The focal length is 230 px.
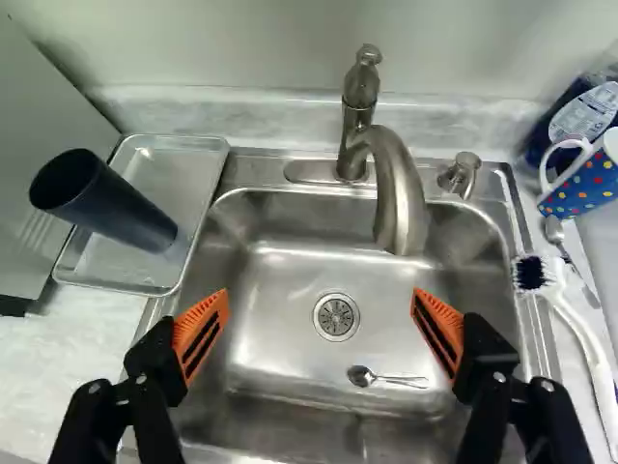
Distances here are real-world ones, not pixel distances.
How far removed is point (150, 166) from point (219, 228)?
20.6 centimetres

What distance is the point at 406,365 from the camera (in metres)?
0.505

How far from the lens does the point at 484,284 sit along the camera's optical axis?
0.421 metres

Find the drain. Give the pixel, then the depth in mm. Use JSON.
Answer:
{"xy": [337, 315], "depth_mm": 569}

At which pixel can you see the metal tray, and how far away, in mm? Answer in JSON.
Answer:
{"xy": [172, 176], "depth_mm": 474}

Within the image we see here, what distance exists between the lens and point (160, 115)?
1.520 feet

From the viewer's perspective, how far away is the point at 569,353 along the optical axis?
0.321 meters

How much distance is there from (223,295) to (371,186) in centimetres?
34.1

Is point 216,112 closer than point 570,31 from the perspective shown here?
No

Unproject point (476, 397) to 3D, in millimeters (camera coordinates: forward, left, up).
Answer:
(97, -67, -66)

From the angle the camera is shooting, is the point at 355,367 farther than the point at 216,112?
Yes

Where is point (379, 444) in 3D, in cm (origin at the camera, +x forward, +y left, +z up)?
(39.2, -10.5, -34.6)

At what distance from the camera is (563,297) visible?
325 mm

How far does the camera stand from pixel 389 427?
0.428 meters

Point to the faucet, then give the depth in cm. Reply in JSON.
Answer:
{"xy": [398, 193], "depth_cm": 20.5}

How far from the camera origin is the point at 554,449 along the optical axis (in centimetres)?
7.6

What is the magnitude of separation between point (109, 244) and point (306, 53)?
475 millimetres

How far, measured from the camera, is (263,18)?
1.061 feet

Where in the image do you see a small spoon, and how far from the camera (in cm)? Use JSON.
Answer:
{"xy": [386, 378], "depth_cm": 50.0}

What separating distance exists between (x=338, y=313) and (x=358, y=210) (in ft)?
0.860
